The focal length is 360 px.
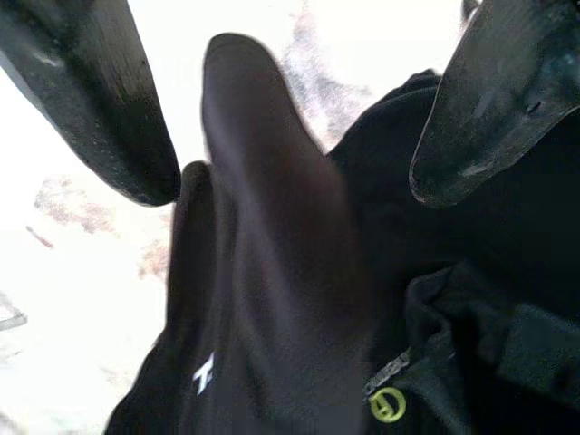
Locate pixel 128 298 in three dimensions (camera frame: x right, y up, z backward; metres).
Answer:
(-0.388, -0.180, -0.856)

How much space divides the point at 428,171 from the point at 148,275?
839 millimetres

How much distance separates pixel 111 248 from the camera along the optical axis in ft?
2.602

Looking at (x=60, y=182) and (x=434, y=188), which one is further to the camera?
(x=60, y=182)

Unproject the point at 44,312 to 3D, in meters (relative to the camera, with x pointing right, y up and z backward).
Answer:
(-0.586, -0.212, -0.849)

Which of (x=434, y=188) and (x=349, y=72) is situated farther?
(x=349, y=72)

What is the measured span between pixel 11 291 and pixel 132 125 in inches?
38.63

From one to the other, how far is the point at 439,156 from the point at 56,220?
2.795 ft

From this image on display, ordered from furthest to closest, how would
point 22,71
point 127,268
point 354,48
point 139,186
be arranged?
point 127,268 > point 354,48 > point 139,186 > point 22,71

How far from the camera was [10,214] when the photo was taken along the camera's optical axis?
0.734 m

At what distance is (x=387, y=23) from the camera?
66.3cm

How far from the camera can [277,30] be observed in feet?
2.108

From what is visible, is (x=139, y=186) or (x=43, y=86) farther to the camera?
(x=139, y=186)

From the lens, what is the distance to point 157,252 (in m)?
0.808

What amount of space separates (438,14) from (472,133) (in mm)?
749

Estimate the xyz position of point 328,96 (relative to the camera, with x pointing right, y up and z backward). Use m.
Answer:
(0.075, 0.250, -0.704)

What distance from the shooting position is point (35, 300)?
0.833 m

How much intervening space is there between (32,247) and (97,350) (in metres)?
0.313

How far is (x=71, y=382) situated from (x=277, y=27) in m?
1.004

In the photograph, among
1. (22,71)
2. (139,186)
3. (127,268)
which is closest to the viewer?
(22,71)

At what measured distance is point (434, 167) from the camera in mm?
86

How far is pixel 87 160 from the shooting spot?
74 mm

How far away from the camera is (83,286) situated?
32.63 inches
